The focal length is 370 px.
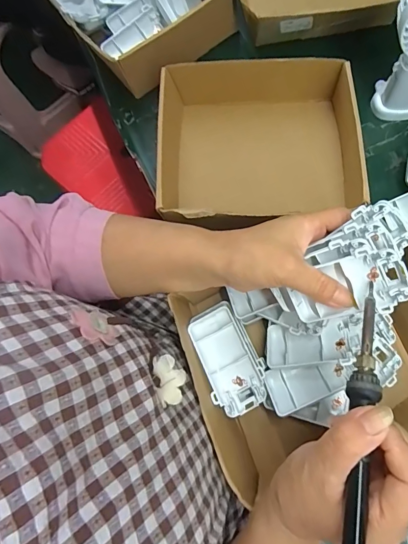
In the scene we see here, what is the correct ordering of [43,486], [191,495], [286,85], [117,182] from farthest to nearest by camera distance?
[117,182] → [286,85] → [191,495] → [43,486]

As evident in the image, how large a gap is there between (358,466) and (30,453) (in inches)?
7.19

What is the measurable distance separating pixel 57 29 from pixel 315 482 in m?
1.205

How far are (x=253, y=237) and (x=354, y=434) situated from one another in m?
0.153

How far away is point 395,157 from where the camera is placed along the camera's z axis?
0.414 metres

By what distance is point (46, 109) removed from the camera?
1.203 meters

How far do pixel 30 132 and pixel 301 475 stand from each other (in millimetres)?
1312

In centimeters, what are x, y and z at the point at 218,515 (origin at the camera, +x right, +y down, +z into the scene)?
(1.8, 19.2, 32.6)

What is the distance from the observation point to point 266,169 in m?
0.465

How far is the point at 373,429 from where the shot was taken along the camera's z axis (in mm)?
214

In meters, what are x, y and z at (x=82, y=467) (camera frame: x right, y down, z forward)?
(-0.067, 0.114, 0.255)

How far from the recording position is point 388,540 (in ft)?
0.695

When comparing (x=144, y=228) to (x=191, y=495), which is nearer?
(x=191, y=495)

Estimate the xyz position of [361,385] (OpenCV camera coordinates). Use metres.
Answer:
(0.105, 0.071, 0.236)

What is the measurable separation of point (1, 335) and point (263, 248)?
0.175 meters

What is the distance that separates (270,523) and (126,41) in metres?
0.509

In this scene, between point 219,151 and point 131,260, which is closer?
point 131,260

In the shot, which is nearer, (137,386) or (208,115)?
(137,386)

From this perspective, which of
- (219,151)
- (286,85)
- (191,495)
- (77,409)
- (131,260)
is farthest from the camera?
(219,151)

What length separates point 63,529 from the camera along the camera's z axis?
0.232 m

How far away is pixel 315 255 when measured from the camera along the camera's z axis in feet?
0.937

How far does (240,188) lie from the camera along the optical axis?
47.6 centimetres

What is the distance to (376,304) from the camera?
0.266 metres
